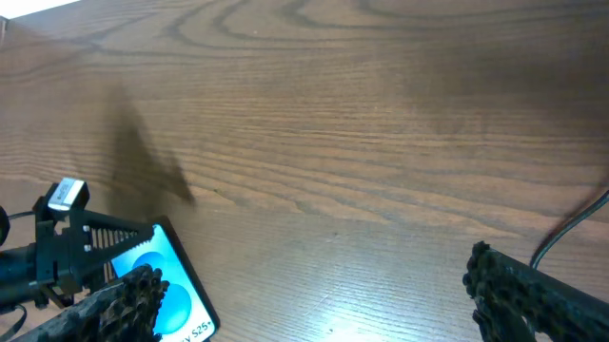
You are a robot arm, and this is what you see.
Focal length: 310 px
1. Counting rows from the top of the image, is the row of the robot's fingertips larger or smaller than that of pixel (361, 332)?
smaller
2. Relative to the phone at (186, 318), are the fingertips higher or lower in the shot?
higher
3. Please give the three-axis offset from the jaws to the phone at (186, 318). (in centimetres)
13.5cm left; 23.7cm down; 18.1cm forward
